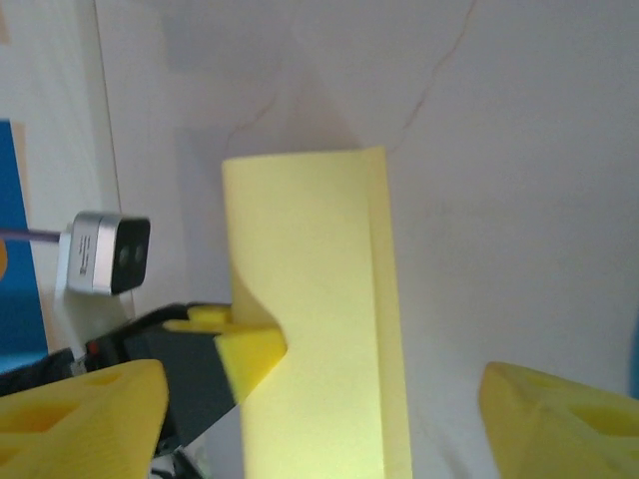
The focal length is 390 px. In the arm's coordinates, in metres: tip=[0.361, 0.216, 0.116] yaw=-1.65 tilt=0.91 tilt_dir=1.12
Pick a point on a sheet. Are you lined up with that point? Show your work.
Sheet: at (319, 299)
Where the gripper would land if lowered vertically: (516, 295)
Error right in the image ≈ -0.086 m
Error up in the image ≈ -0.018 m
Image right, in the arm's axes = (cos(yaw), sin(yaw)) = (cos(-1.65), sin(-1.65)) = (-0.079, -0.997)
Image up, in the arm's axes = (-sin(yaw), cos(yaw)) = (0.997, -0.079)
Move = error right × image right + error up × image up = -0.086 × (-0.079, -0.997) + (-0.018) × (0.997, -0.079) = (-0.011, 0.087) m
Target = tip + move = (0.361, 0.216) + (-0.011, 0.087) = (0.350, 0.303) m
Distance to move = √((-0.011)² + 0.087²) = 0.088 m
Lined up (within 0.02 m)? 0.088 ≥ 0.02, so no
